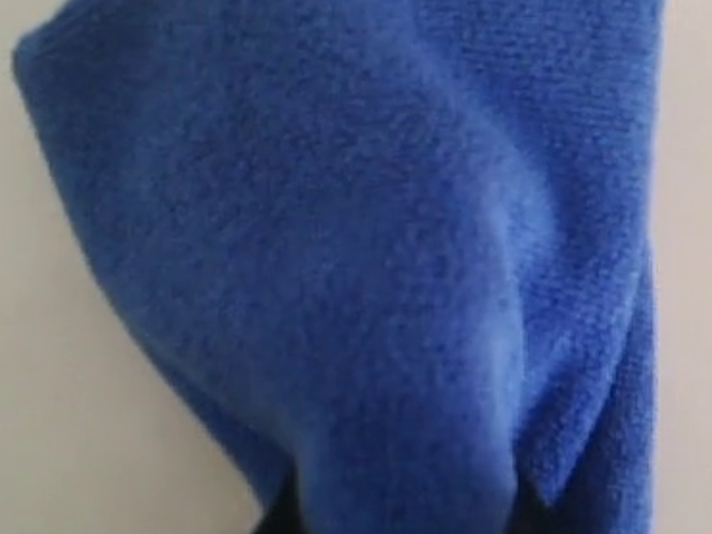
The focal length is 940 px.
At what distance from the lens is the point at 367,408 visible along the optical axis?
0.327 feet

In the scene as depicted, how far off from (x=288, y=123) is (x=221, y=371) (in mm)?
30

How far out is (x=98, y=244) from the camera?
0.406ft

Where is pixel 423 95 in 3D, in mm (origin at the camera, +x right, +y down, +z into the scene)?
(8, -20, 112)

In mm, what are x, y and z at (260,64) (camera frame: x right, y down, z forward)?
(-11, -24, 115)

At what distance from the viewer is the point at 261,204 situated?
0.366 feet

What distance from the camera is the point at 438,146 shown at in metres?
0.110

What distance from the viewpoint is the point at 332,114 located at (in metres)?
0.111

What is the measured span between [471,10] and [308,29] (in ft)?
0.069

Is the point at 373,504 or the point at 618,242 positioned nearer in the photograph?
the point at 373,504

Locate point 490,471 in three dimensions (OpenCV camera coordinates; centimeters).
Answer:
(1.4, 2.1, 9.8)

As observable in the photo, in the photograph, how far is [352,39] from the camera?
4.46 inches

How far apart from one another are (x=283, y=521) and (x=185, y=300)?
0.029m

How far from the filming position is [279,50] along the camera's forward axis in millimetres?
114

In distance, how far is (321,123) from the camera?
112 mm

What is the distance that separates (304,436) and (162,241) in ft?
0.103

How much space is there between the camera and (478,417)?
99 millimetres

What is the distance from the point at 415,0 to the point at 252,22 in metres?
0.020
